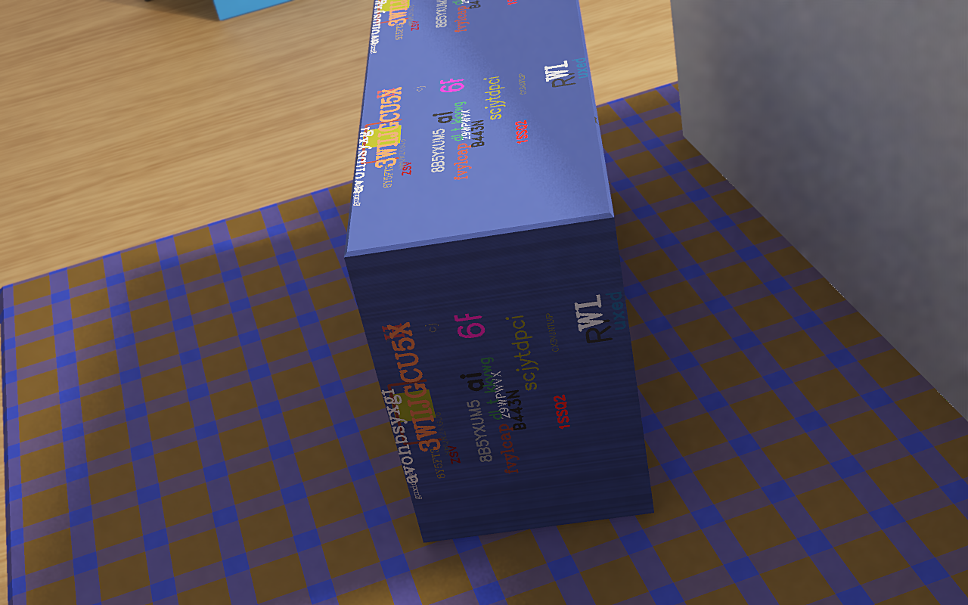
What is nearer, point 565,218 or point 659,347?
point 565,218

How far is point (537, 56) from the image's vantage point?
1.173 ft

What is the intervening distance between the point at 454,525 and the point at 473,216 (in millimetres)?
87

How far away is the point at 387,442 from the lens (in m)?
0.386

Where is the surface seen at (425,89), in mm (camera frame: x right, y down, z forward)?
(-15, -54, 353)

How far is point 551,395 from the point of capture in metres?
0.323

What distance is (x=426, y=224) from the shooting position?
0.303 meters

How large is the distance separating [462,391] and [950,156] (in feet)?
0.408

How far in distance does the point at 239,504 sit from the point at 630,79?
1.527 meters

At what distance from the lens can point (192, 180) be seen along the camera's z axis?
71.76 inches

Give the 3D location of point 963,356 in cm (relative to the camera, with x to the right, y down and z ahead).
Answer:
(11.9, 1.3, 34.5)

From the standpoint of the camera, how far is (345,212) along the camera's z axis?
48.6 centimetres

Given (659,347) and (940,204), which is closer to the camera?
(940,204)

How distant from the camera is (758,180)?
43.6 cm

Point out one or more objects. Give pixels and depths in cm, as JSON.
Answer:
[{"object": "box", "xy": [494, 269], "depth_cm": 30.2}]

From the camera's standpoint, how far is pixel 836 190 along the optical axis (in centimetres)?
38.4

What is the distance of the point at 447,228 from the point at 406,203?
0.016 meters

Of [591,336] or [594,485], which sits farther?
[594,485]
